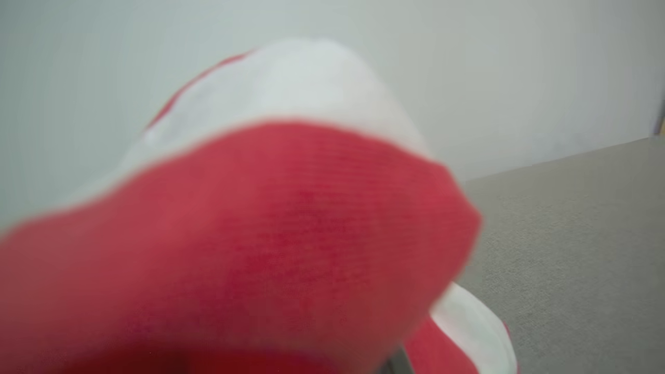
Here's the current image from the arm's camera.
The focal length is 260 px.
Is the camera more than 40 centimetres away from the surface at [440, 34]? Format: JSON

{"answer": true}

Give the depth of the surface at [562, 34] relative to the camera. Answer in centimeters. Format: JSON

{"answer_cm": 67.4}

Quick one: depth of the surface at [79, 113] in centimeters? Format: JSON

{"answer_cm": 54.3}

